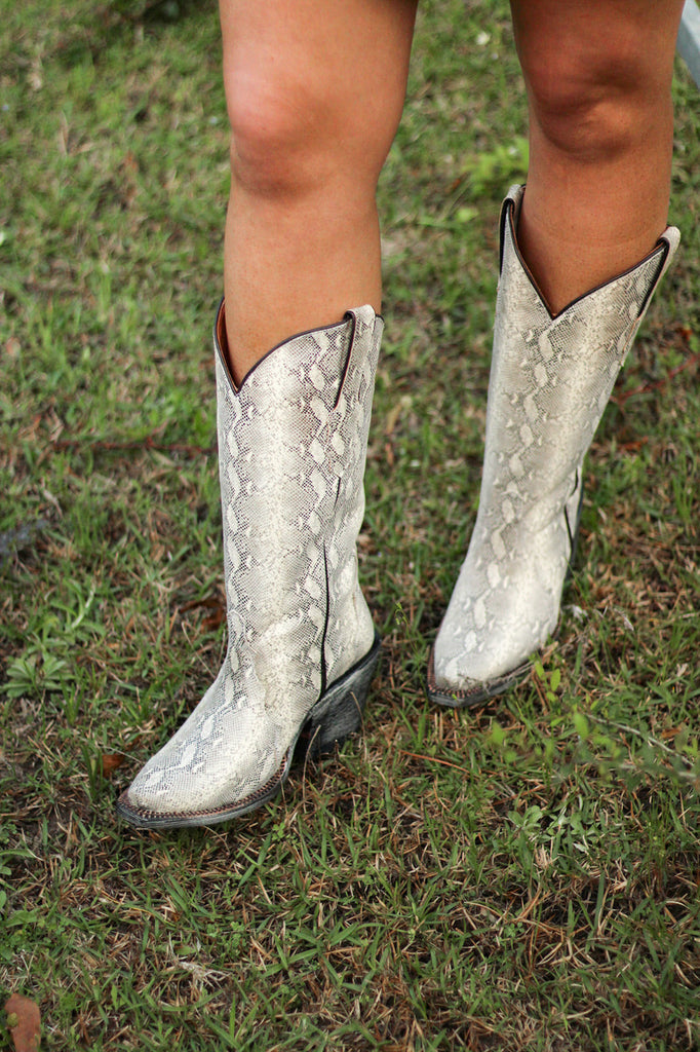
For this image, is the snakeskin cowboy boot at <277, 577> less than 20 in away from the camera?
no
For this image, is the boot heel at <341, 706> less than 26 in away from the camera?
no
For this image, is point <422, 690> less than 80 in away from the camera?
yes
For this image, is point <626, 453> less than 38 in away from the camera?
no
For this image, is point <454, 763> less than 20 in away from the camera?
no
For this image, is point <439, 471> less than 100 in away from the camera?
yes
